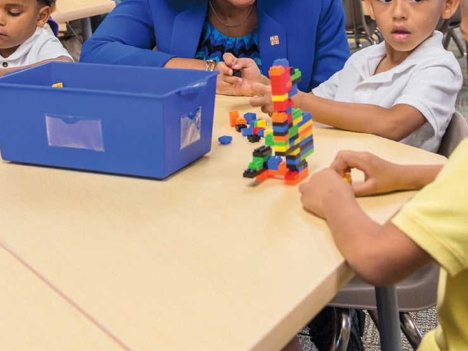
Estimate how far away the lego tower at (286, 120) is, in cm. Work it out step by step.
Edges: (286, 60), (256, 180)
True size ~ 18.4 cm
Size in pixels = sqrt((286 - 256)**2 + (180 - 60)**2) = 124 px
Focal length ~ 760 px
Distance = focal length * true size / size in pixels = 760 * 18.4 / 124 = 112.8 cm
